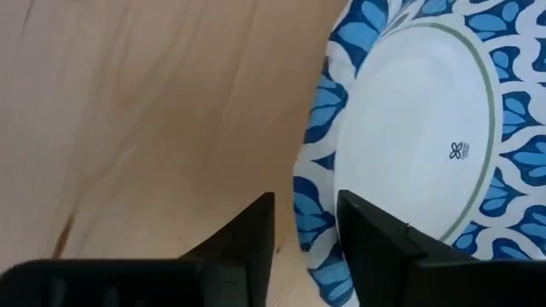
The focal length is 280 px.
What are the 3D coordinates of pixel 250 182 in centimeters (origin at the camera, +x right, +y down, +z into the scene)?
(-1.1, 1.2, 12.3)

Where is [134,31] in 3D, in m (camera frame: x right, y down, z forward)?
(-0.049, -0.043, 0.095)

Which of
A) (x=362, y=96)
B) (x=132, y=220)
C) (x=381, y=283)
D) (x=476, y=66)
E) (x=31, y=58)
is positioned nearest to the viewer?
(x=381, y=283)

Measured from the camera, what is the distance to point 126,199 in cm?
10.4

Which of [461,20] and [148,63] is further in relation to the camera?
[461,20]

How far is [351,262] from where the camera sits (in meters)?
0.080

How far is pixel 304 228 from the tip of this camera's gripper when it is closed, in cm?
2.2

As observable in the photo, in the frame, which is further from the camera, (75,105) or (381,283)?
(75,105)

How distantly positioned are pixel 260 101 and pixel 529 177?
168mm

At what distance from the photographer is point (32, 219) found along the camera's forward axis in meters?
0.094

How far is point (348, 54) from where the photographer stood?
83 millimetres

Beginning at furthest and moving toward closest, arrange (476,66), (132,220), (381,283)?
1. (476,66)
2. (132,220)
3. (381,283)

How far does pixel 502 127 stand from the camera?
0.167m

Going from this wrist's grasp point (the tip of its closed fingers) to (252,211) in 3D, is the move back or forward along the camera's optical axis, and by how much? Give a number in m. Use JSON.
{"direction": "back", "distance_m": 0.024}

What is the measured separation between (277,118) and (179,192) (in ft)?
0.169

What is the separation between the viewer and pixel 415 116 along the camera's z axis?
5.95 inches

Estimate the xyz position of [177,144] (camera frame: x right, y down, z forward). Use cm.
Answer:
(-3.8, -0.5, 10.8)

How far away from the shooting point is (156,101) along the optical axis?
10.2 centimetres

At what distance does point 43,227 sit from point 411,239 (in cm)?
11.8

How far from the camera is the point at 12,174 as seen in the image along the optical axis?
89 mm

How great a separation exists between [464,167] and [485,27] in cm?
8.1

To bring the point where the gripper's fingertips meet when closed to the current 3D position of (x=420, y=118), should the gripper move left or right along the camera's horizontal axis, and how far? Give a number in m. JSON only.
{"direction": "right", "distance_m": 0.070}

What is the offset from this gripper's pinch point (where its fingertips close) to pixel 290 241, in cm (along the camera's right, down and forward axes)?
(-0.3, 2.3, 2.8)

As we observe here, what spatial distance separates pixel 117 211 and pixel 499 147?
0.693 feet

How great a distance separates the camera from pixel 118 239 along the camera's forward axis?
106mm

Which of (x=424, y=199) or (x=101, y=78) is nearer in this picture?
(x=101, y=78)

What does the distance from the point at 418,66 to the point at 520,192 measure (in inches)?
4.04
